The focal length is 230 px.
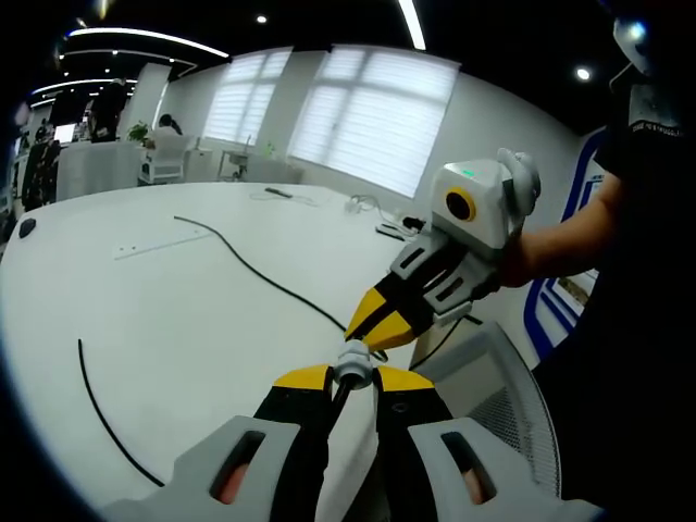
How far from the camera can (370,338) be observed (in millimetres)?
172

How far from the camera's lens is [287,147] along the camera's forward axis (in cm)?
275.7

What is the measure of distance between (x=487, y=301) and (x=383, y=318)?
2478 mm

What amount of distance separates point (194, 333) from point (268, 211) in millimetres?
713

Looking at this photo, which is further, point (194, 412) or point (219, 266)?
point (219, 266)

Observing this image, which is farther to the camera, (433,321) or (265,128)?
(265,128)

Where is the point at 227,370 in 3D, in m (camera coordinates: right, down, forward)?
(-0.161, 0.139, 0.244)

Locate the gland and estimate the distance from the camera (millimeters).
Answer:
[350,362], 109 millimeters

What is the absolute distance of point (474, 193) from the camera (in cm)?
13.6

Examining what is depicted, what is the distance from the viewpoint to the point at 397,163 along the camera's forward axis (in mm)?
2318

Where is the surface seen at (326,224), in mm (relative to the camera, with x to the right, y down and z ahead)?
(-113, -172, 1007)

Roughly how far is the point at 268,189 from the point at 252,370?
1196 millimetres

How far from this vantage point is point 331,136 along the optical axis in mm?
2512

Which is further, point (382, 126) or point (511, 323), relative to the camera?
point (382, 126)

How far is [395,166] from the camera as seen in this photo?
233.8 centimetres

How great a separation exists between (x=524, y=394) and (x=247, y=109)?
4239mm

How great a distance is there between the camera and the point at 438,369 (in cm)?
32.0

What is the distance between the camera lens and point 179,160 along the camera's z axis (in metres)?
2.03
